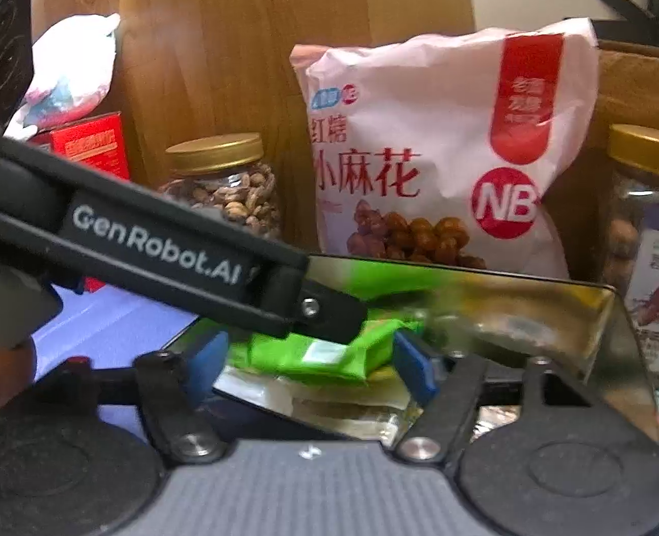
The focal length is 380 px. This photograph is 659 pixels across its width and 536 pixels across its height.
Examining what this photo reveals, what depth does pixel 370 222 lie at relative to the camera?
0.878 feet

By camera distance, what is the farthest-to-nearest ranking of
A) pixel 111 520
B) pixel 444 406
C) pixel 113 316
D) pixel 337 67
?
pixel 113 316 → pixel 337 67 → pixel 444 406 → pixel 111 520

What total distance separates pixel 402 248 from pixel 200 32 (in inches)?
12.04

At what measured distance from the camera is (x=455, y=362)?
0.312 feet

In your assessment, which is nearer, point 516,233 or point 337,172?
point 516,233

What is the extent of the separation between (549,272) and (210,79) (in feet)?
1.182

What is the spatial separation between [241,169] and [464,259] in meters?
0.194

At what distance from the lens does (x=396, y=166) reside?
0.243m

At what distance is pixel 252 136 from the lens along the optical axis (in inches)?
12.69

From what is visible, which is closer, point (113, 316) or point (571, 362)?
point (571, 362)

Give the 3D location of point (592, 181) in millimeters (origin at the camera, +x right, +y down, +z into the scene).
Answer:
(189, -57, 220)

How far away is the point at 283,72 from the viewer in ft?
1.051

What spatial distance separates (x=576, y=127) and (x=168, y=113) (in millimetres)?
412

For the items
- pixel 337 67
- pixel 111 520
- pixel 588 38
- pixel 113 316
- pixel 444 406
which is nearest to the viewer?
pixel 111 520

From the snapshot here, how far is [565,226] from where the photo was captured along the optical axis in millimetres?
244

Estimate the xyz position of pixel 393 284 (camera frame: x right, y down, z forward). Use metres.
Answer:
(0.038, 0.010, 0.227)

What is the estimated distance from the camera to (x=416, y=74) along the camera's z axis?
0.227 meters

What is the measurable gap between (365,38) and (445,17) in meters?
0.071

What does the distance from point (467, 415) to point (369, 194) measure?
0.209 metres

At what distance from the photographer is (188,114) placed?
382 millimetres

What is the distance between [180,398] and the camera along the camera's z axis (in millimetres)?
71

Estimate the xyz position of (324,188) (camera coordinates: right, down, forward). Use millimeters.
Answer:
(-4, -62, 292)

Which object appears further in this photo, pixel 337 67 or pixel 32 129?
pixel 32 129
